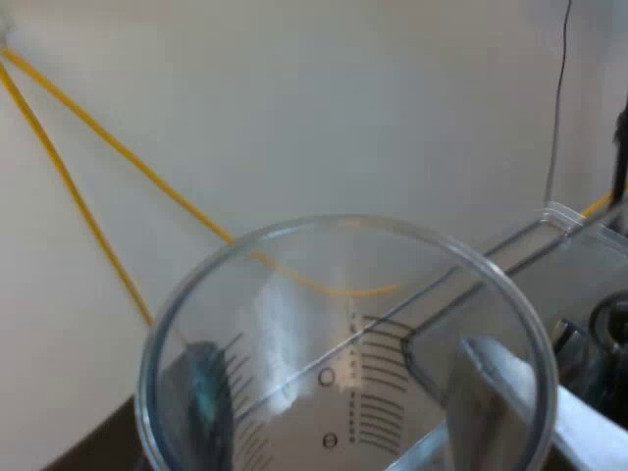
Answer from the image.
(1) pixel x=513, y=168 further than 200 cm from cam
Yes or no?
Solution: no
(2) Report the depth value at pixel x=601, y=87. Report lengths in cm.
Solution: 104.2
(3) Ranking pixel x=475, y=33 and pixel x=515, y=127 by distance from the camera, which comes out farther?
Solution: pixel x=515, y=127
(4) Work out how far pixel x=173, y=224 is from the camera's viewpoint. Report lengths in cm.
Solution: 78.9
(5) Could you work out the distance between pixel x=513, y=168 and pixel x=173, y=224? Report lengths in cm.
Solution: 59.3
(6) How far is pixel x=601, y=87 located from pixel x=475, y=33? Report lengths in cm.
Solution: 32.4
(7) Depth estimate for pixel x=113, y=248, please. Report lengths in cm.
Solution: 75.7
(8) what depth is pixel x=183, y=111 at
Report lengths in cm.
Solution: 71.4
